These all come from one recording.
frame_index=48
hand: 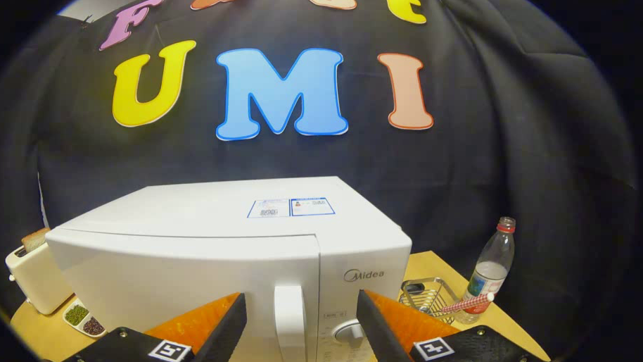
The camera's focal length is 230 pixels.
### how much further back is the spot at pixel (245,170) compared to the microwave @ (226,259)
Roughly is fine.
0.45 meters

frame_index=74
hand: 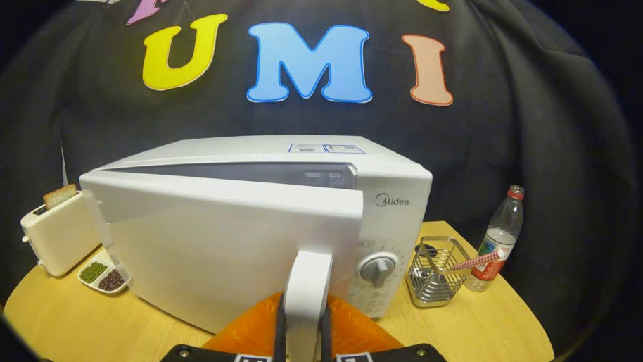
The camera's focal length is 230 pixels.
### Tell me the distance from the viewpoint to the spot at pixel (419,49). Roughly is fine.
0.56 meters

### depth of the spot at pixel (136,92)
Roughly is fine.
0.51 meters

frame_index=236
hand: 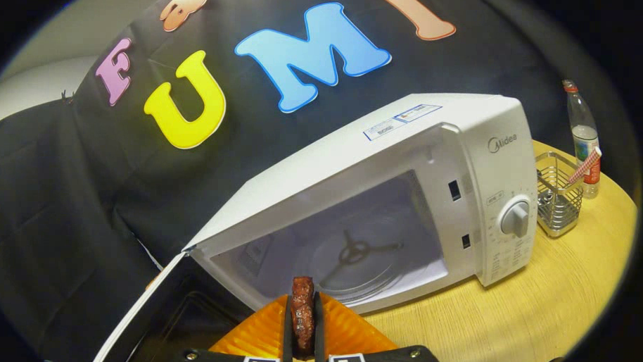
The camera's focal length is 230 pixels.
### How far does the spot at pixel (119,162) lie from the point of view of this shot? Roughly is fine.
0.64 meters

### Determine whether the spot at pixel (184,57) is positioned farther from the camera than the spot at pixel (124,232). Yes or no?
No

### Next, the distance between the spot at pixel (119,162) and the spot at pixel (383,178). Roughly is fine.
0.96 meters

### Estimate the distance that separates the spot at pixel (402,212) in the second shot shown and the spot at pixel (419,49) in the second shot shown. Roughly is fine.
0.67 meters

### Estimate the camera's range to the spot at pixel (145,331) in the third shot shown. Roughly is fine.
0.12 meters

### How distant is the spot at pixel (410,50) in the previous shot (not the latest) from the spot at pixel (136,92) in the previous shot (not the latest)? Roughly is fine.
0.87 meters

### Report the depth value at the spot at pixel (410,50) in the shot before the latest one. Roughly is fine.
0.56 meters

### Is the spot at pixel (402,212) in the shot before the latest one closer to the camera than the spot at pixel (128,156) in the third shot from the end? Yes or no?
Yes

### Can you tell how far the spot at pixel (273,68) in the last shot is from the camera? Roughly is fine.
0.55 meters

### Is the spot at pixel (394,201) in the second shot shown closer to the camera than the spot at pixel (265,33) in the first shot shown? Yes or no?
Yes

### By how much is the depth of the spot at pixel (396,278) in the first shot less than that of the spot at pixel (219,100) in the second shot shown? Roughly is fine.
0.42 meters

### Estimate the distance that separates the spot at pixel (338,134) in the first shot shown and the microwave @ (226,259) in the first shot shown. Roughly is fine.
0.52 meters

